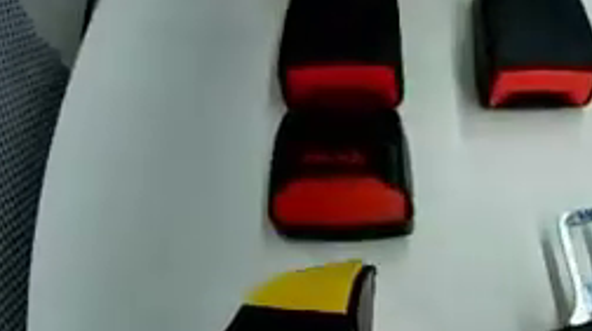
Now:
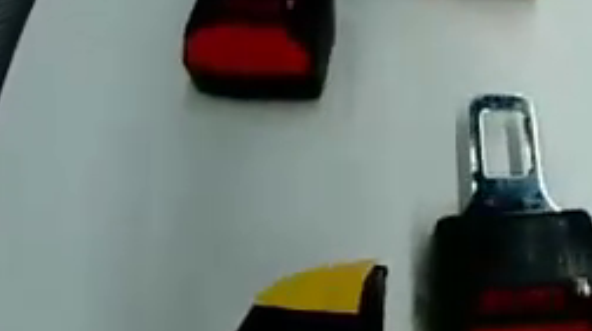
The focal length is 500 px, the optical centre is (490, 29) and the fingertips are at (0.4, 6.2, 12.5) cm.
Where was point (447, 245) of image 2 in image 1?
out of view
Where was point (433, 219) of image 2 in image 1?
out of view
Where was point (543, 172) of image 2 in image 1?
out of view
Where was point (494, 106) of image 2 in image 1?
[579, 219]
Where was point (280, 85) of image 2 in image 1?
[377, 229]
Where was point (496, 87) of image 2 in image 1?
[577, 201]
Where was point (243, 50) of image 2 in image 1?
[336, 201]
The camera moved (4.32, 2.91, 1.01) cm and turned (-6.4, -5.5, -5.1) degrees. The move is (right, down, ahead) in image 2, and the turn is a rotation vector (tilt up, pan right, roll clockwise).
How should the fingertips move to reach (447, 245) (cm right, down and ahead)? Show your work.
Match in image 1: out of view, so can't triangulate
Estimated depth ≈ 13.2 cm
Right of the camera ≈ -1.2 cm
Down from the camera ≈ 6.1 cm
From the fingertips = (right, down, depth) − fingertips = (-1.2, 6.1, 13.2) − (0.4, 6.2, 12.5) = (-1.6, -0.1, 0.7) cm
Would closing now pinch that exact spot? maybe
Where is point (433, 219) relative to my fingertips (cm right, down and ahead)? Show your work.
Match in image 1: out of view, so can't triangulate
Estimated depth ≈ 15.7 cm
Right of the camera ≈ -1.9 cm
Down from the camera ≈ 6.3 cm
From the fingertips = (right, down, depth) − fingertips = (-1.9, 6.3, 15.7) − (0.4, 6.2, 12.5) = (-2.3, 0.1, 3.2) cm
Would closing now pinch that exact spot? no
